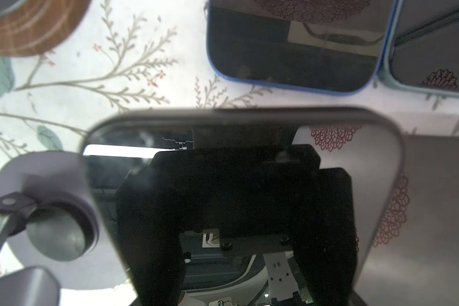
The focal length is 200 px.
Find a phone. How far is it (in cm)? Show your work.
Position in the image: (310, 42)
Edges: (207, 43), (384, 43)
Size in pixels = 384 − 207 = 177 px
True size ≈ 7.1 cm
Depth = focal length × true size / size in pixels = 200 × 7.1 / 177 = 8.0 cm
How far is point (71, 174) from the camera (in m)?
0.107
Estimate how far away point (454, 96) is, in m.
0.086
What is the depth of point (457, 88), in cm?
8.3
